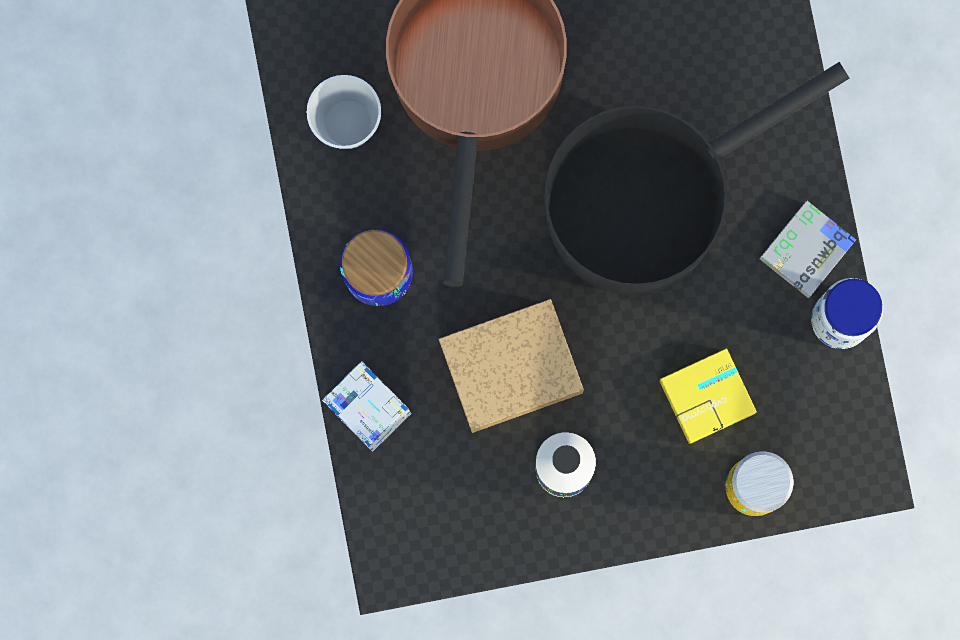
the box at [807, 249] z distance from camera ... 334 cm
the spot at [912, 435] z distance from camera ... 423 cm
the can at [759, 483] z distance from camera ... 322 cm
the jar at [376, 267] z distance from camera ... 327 cm
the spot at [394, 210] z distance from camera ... 338 cm
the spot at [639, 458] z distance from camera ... 334 cm
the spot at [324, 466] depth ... 424 cm
